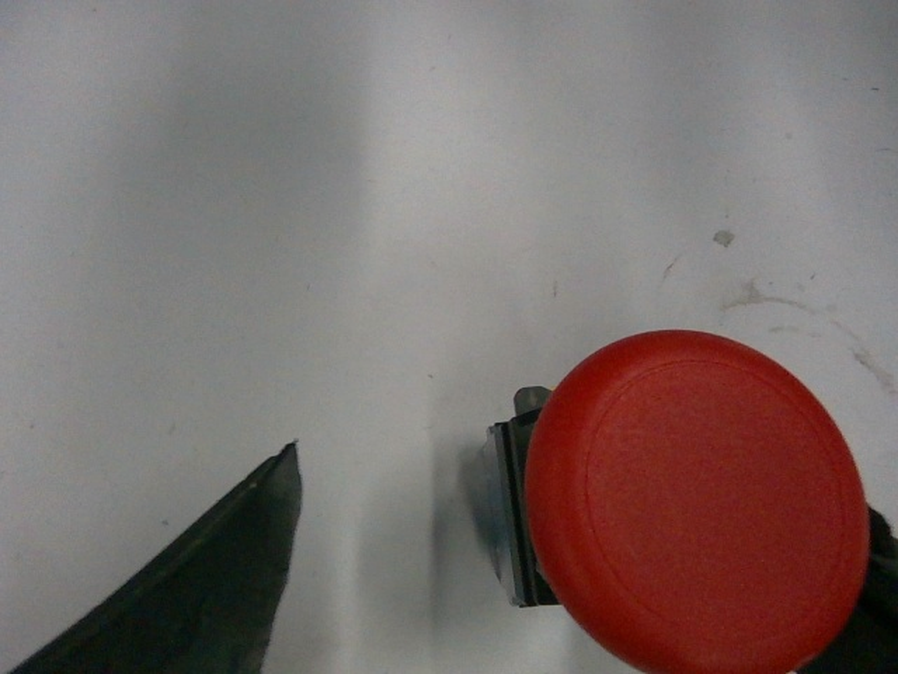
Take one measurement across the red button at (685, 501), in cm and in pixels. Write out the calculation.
True size ≈ 3.8 cm
Edges: (525, 501), (865, 501)
Size in pixels = 865 - 525 = 340 px
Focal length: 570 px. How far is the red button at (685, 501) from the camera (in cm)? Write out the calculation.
Depth = focal length × true size / size in pixels = 570 × 3.8 / 340 = 6.4 cm
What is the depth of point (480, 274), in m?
0.139
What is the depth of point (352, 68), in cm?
15.6
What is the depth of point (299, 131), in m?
0.149
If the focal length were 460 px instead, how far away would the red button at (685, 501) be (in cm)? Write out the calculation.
Depth = focal length × true size / size in pixels = 460 × 3.8 / 340 = 5.1 cm
